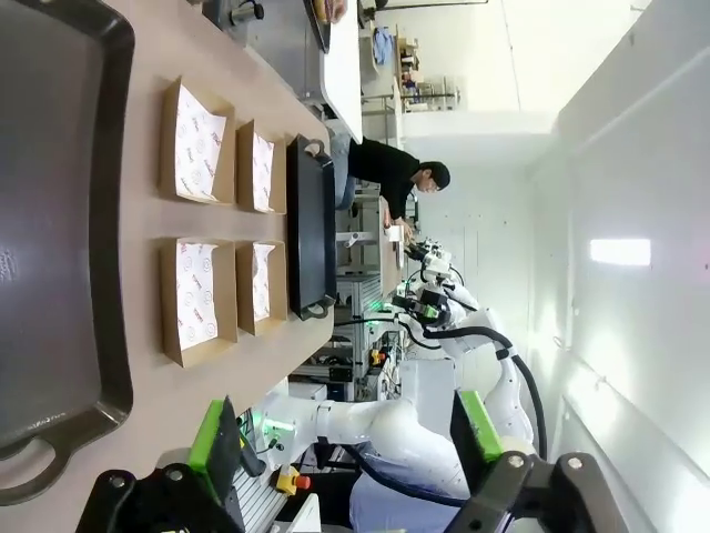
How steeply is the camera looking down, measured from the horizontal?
12°
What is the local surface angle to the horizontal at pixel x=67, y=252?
0°
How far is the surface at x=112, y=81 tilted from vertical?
22°
